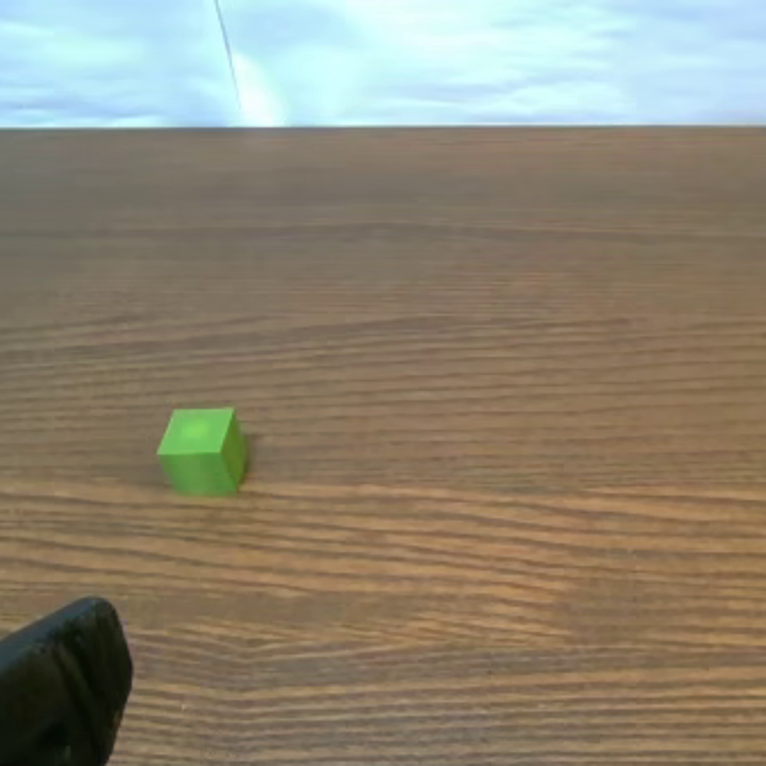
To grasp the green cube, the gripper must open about 3.5 centimeters.
